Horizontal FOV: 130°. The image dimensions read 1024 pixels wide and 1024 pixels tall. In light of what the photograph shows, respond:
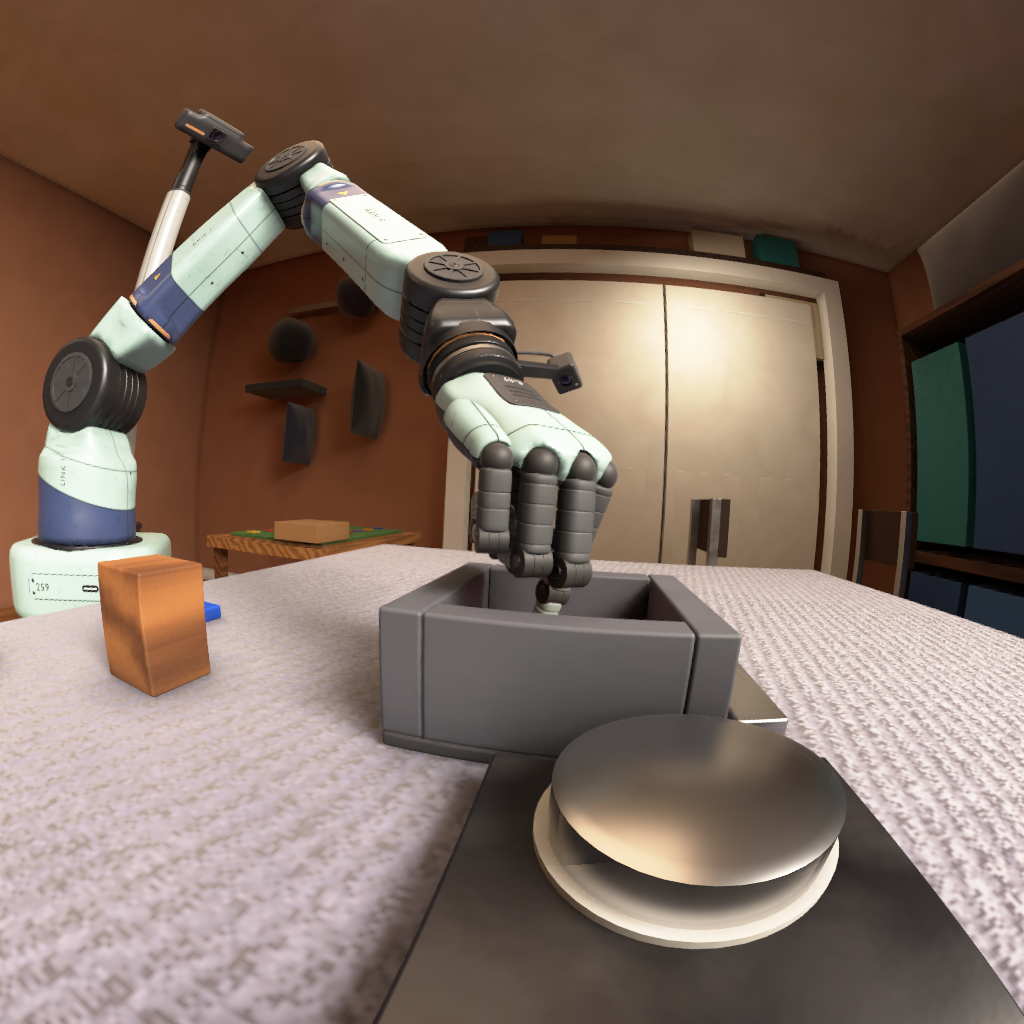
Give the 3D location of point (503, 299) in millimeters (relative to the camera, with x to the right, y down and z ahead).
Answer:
(-60, -1498, 2947)

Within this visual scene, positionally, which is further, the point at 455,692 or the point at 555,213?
the point at 555,213

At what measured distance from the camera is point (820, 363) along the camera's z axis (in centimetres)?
264.0

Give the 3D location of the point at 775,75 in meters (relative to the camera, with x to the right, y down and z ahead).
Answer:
(1.272, -2.108, 1.168)

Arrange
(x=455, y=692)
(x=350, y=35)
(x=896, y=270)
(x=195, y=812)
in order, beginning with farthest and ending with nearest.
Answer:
1. (x=896, y=270)
2. (x=350, y=35)
3. (x=455, y=692)
4. (x=195, y=812)

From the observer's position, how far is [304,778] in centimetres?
14.7

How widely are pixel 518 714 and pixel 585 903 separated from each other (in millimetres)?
96

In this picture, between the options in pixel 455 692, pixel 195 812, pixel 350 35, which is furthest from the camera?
pixel 350 35

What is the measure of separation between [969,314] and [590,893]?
195.9cm

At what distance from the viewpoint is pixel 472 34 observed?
1.229 metres

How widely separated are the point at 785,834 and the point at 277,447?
12.991ft

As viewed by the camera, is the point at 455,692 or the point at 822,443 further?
the point at 822,443

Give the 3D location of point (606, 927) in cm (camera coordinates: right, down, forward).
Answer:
(2.2, 9.7, 7.2)

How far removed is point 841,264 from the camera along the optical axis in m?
2.615

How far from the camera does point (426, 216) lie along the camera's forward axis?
9.552 ft

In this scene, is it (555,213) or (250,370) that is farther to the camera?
(250,370)

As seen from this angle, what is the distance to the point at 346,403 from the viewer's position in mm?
3299

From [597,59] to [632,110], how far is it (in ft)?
1.352

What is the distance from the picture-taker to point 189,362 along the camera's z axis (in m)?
3.293

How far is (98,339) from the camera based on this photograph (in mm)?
355

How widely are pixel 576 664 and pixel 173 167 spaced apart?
367.6 centimetres

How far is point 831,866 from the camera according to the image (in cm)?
7.5

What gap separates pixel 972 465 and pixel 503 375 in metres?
1.674
